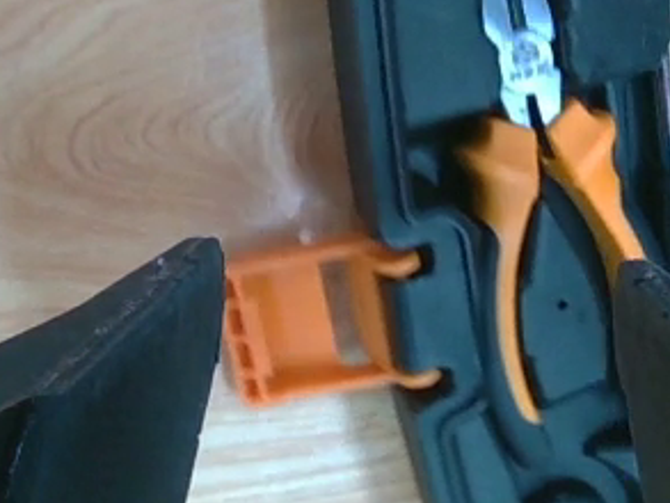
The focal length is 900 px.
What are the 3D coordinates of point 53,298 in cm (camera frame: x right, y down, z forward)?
(-6.3, 1.0, 20.9)

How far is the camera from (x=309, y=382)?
8.82 inches

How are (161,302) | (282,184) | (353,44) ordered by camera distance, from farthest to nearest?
(282,184), (353,44), (161,302)

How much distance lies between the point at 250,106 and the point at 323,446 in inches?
3.60

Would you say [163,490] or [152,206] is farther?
[152,206]

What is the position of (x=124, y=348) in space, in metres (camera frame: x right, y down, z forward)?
(-0.024, 0.011, 0.105)

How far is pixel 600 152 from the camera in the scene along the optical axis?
212 mm

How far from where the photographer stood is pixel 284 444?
0.778ft

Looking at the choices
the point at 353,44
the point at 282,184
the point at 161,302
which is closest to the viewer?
the point at 161,302

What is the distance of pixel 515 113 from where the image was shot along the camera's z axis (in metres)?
0.21

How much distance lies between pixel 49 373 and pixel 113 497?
1.9 cm

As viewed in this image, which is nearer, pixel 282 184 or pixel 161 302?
pixel 161 302

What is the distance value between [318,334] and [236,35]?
0.08 m

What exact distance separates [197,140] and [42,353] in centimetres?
11.7

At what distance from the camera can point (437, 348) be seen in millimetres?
222

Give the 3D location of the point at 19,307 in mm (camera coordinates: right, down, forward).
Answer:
(-70, 12, 208)

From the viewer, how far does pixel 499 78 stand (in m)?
0.20

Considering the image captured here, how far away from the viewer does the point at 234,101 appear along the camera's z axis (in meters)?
0.21

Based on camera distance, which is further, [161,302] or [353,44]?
[353,44]

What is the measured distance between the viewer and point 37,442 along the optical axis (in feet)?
0.28

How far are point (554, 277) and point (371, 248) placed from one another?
0.05 m

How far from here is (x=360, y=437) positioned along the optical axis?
244mm

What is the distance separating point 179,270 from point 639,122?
0.14 m
